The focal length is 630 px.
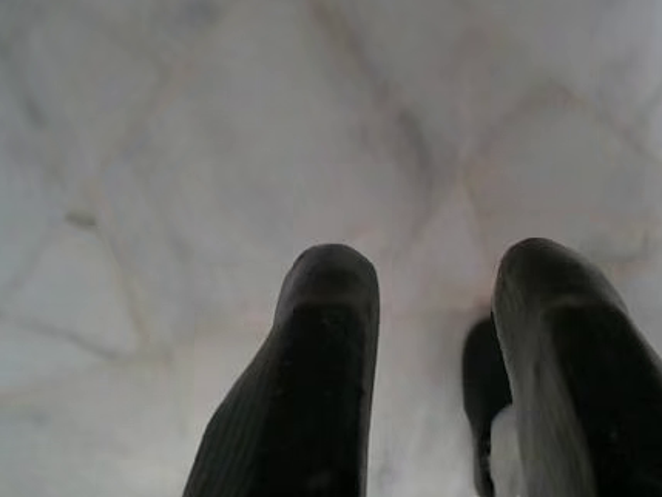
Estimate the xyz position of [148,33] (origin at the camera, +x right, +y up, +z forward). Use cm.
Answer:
(-20.1, 24.0, 70.9)

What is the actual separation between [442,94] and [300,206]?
0.634ft

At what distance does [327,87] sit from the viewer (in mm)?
674

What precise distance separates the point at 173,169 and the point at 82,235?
0.126 meters

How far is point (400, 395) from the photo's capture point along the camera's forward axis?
2.175 ft

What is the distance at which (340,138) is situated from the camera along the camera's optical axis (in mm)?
672

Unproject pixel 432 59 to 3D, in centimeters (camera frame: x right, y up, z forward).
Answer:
(10.9, 20.3, 65.7)

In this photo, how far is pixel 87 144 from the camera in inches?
28.27

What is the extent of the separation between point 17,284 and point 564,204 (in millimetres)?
604

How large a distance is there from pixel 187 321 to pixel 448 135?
34.7 centimetres

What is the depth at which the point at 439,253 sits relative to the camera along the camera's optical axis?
2.153 ft

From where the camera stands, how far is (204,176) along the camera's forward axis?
2.282 feet

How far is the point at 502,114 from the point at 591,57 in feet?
0.372

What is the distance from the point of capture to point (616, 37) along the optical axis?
0.631 metres

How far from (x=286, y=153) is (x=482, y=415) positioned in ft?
1.137

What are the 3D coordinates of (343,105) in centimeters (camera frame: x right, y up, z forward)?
(1.4, 15.4, 67.1)

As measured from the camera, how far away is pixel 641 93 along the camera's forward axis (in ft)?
2.058

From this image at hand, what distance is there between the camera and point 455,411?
0.654m
